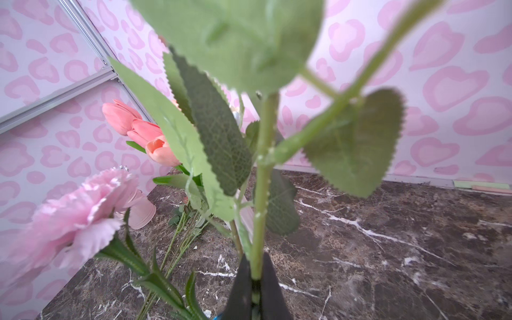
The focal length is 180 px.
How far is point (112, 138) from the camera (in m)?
0.671
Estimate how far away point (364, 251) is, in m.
0.342
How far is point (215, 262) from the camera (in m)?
0.426
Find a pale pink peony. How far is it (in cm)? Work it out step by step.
Position in the image: (73, 227)
Endpoints: (48, 200), (94, 254)
Size in pixels = √((94 − 48)² + (254 − 200)²) = 71 px
Real size ≈ 3.9 cm
Distance from the camera = focal length × real size ÷ size in pixels = 180 × 3.9 ÷ 71 = 9.9 cm
